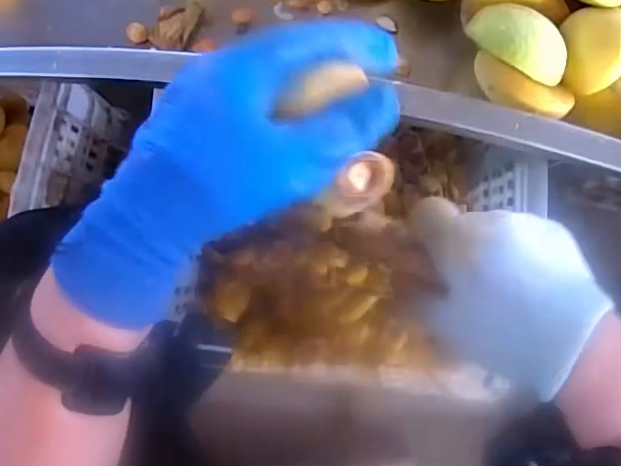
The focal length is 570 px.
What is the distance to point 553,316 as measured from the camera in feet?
0.793

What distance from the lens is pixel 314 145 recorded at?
0.792 ft

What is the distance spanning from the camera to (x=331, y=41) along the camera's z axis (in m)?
0.251

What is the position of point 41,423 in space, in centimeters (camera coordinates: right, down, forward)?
(-13.0, 8.9, 23.8)

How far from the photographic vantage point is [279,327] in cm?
65.3

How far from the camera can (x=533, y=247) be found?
26.7 centimetres

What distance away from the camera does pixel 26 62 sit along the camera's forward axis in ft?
1.082

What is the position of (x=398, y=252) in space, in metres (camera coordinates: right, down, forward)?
(0.047, 0.010, 0.303)

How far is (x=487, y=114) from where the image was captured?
1.069 feet

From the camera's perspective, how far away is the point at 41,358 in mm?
237

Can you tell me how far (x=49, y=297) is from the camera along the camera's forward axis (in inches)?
9.26
